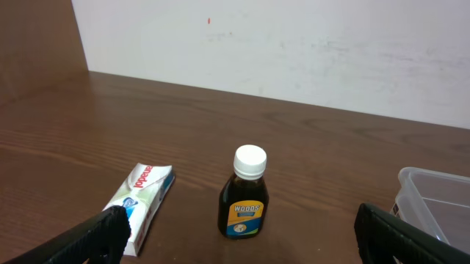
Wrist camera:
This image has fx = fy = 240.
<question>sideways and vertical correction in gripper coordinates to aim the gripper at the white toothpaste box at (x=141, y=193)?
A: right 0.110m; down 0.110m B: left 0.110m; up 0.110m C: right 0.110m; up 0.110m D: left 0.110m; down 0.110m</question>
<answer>D</answer>
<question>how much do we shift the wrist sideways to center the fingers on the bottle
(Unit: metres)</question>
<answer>right 0.007m</answer>
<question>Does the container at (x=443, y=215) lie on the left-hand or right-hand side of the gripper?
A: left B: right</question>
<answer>B</answer>
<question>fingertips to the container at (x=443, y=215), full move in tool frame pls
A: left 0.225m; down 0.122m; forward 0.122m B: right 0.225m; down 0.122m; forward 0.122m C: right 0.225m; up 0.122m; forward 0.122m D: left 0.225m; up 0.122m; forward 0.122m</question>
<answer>B</answer>
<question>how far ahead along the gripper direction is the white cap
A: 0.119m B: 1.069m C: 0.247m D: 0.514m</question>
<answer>A</answer>
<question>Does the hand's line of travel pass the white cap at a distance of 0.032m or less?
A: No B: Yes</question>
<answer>A</answer>
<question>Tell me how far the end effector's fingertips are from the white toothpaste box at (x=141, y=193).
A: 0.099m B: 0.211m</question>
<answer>B</answer>
